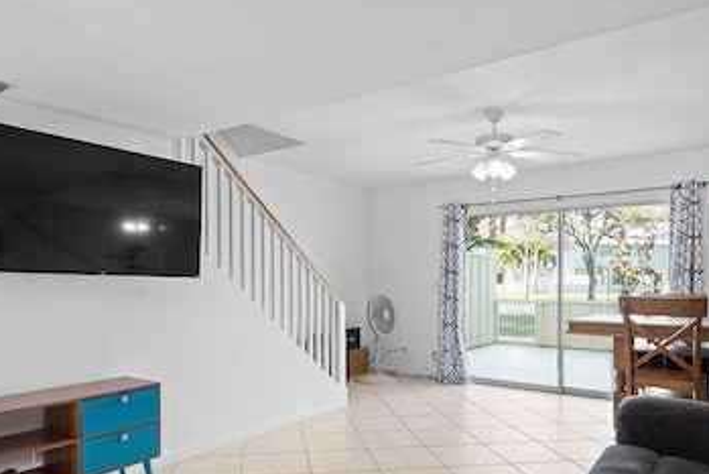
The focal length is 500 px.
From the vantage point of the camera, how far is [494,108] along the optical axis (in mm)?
3609

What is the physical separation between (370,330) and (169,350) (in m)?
3.56

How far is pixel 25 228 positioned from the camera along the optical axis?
2495 mm

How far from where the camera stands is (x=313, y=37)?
2147mm

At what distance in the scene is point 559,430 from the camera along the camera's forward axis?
13.1ft

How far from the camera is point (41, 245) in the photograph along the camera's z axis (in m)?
2.55

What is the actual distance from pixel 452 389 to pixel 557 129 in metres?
2.94

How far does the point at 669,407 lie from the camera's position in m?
2.10

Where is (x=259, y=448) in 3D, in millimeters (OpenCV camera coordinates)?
(-701, 1558, 3532)

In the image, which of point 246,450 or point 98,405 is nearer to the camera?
point 98,405

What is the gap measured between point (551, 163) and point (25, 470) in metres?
5.06

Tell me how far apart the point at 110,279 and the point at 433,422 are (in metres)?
2.81

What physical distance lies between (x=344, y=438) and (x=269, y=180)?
114 inches

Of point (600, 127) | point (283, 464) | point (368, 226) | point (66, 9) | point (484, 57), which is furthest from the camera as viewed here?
point (368, 226)

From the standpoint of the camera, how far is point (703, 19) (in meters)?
2.42

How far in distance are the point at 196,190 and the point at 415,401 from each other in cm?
303

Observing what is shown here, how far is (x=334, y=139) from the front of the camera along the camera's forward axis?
14.8ft

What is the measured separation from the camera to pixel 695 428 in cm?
200

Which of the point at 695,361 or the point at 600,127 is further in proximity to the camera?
the point at 600,127

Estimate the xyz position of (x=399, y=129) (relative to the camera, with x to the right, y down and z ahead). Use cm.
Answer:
(35, -84, 416)

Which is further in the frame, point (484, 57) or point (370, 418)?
point (370, 418)

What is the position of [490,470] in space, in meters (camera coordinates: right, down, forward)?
(0.86, 1.50, 3.10)

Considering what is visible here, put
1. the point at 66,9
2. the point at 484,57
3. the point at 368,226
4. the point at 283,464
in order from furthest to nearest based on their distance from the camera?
the point at 368,226, the point at 283,464, the point at 484,57, the point at 66,9
